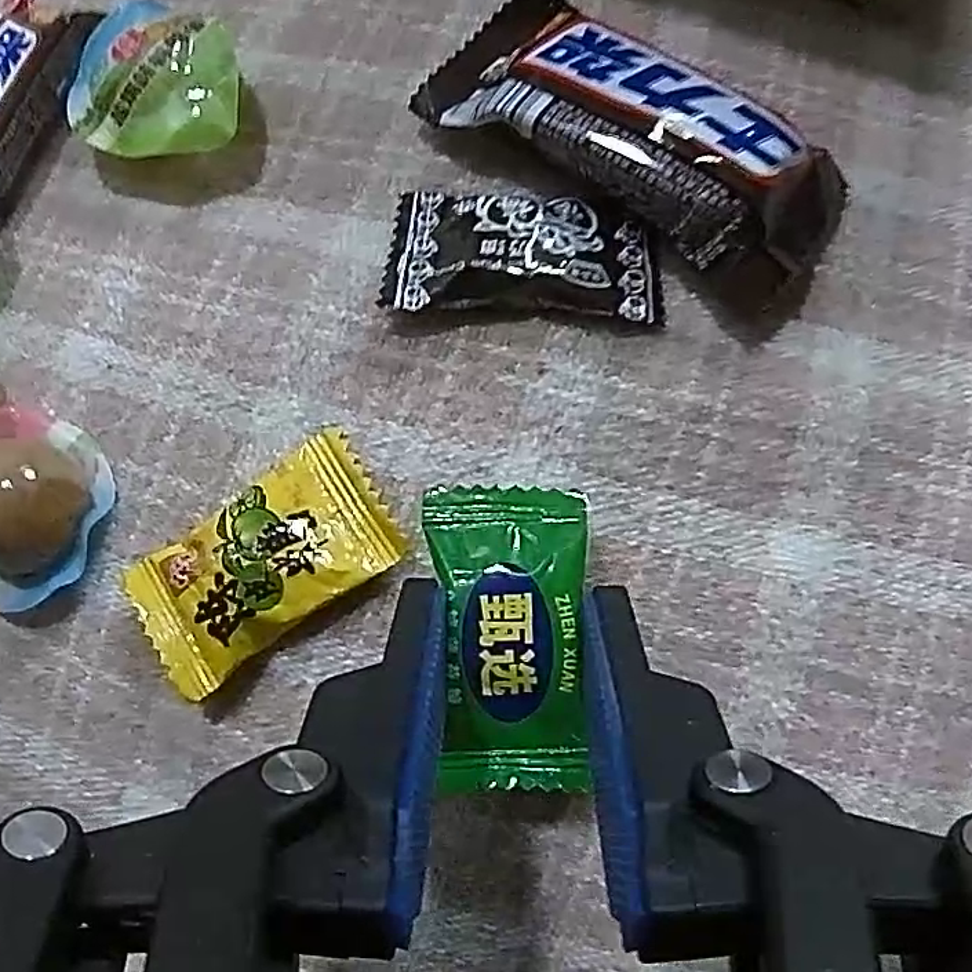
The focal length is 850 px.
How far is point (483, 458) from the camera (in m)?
0.147
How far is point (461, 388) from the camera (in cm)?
15.1
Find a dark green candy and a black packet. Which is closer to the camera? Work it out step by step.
Dark green candy: pixel (509, 640), depth ≈ 11.7 cm
Black packet: pixel (520, 251), depth ≈ 15.0 cm
Depths: 11.7 < 15.0
Answer: dark green candy
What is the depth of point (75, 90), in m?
0.169
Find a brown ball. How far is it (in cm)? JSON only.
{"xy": [15, 494], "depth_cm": 13.9}
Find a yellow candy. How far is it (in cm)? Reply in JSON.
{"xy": [262, 576], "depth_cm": 13.5}
